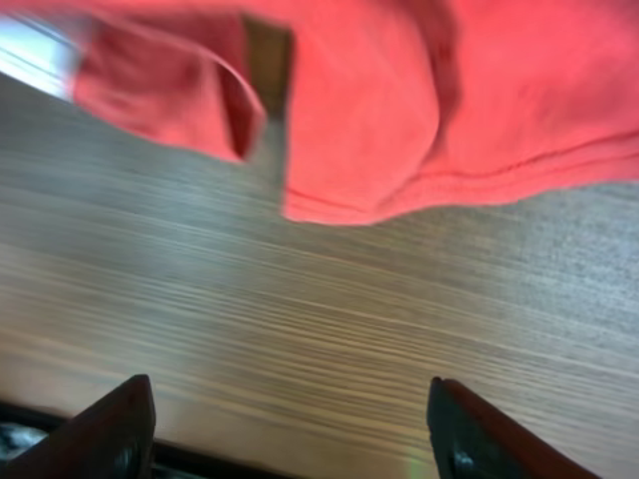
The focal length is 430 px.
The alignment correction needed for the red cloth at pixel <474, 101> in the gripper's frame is 6 cm to the right and 5 cm up.
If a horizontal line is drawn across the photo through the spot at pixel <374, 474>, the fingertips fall above it.
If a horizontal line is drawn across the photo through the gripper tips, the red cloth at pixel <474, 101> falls above it.
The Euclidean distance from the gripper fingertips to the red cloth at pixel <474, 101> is 11 cm.
